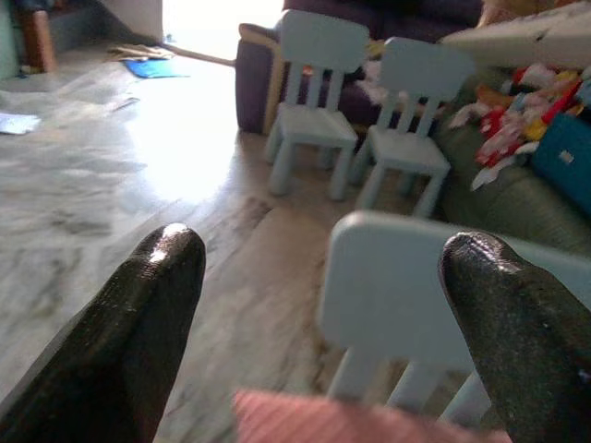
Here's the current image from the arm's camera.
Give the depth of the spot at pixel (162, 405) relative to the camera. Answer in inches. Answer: Roughly 3.2 inches from the viewpoint.
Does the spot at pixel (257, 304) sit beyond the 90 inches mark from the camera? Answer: No.
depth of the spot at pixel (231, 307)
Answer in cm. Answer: That's 101.5 centimetres.
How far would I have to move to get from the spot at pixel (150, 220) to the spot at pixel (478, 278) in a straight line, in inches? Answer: Roughly 48.5 inches.
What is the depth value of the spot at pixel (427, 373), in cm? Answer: 49.4 centimetres or so.
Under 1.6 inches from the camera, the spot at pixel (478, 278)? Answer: No.
